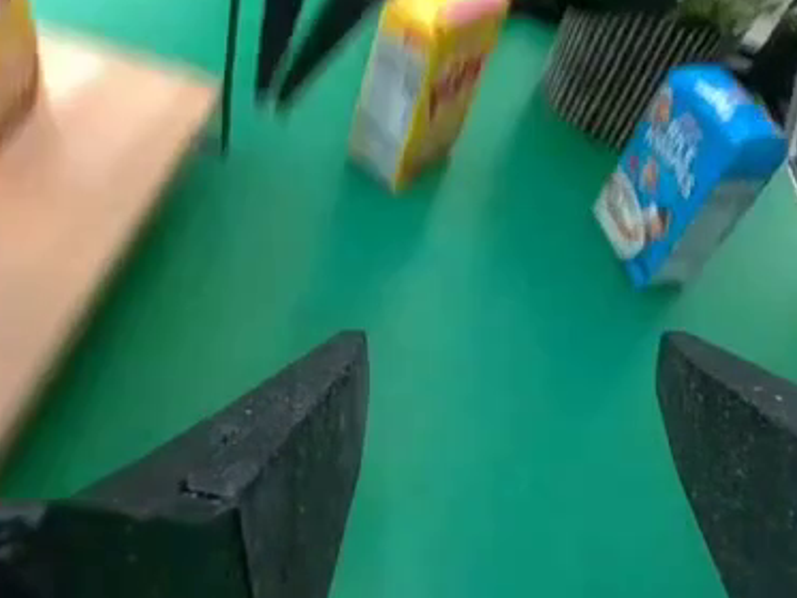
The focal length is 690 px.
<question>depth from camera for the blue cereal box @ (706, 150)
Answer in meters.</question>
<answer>approximately 0.387 meters</answer>
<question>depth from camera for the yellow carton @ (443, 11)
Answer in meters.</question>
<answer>approximately 0.376 meters</answer>
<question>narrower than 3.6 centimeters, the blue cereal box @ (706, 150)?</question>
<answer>no</answer>
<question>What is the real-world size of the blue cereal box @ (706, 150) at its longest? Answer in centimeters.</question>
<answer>approximately 12.6 centimeters</answer>
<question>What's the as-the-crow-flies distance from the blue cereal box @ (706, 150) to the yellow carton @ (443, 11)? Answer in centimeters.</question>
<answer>approximately 16.5 centimeters</answer>
